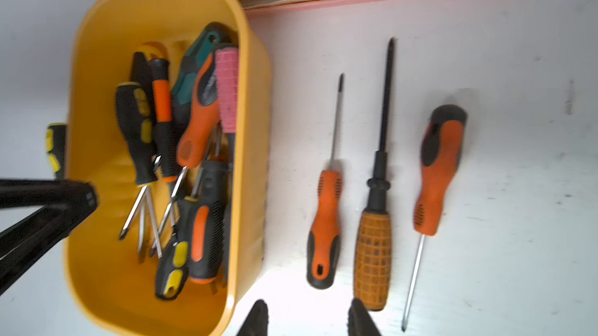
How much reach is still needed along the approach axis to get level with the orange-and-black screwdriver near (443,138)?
Roughly 10.2 centimetres

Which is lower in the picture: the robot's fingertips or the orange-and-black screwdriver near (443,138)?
The robot's fingertips

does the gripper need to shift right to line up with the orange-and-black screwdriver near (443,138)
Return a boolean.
True

